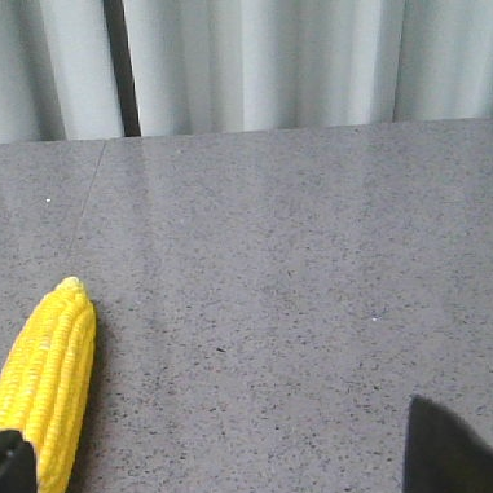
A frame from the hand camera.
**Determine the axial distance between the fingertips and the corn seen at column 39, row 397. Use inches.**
Approx. 7in.

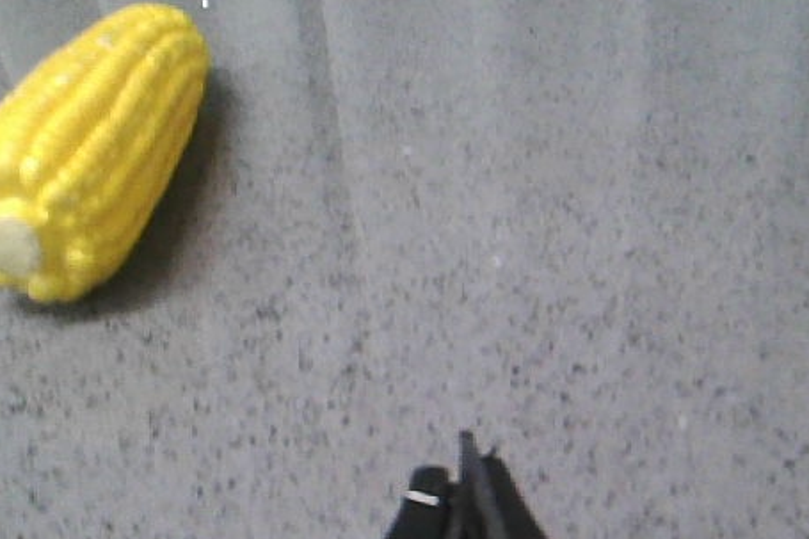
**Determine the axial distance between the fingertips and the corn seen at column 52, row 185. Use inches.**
Approx. 5in.

